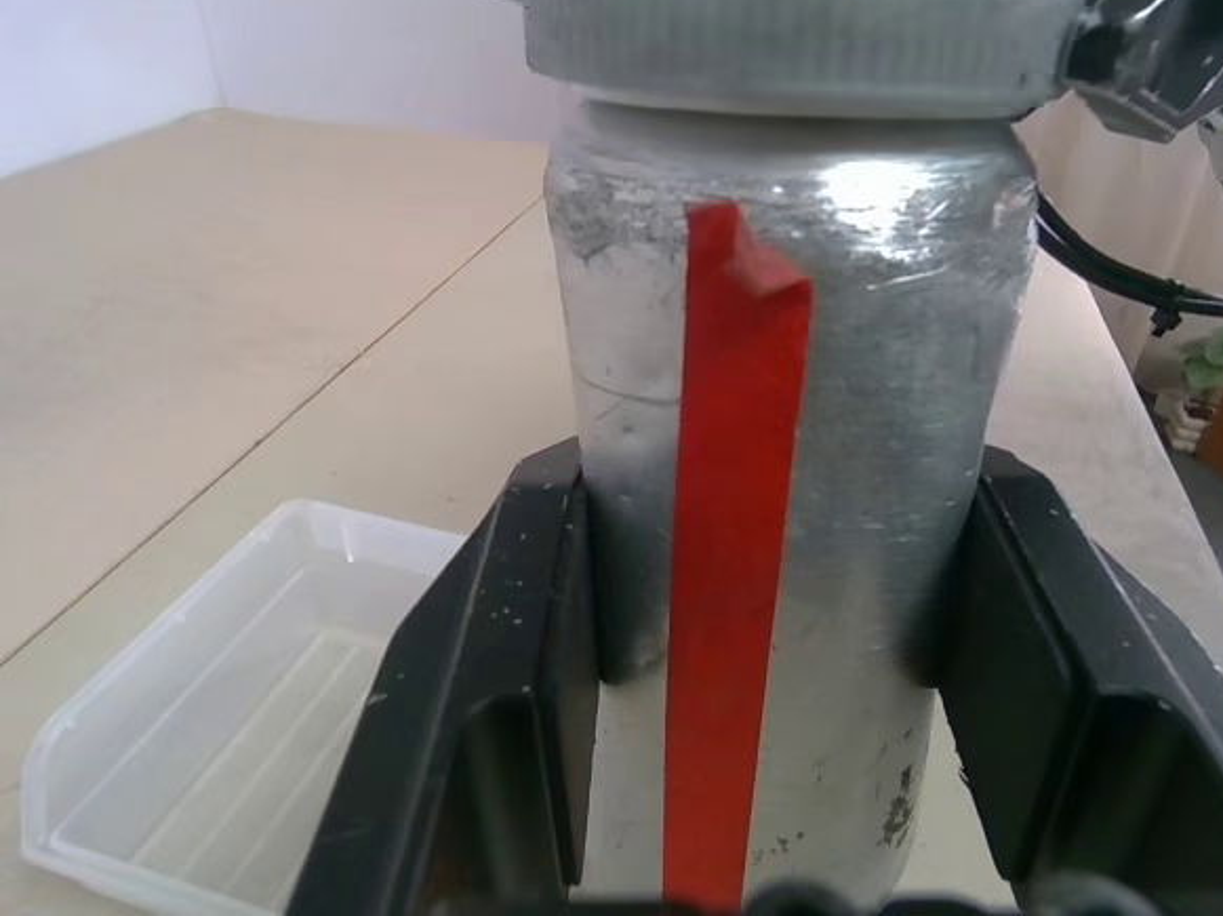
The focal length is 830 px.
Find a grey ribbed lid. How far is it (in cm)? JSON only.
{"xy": [704, 30], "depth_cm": 5.7}
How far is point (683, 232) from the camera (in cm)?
6.2
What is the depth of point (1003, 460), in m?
0.083
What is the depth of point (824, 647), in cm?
7.5
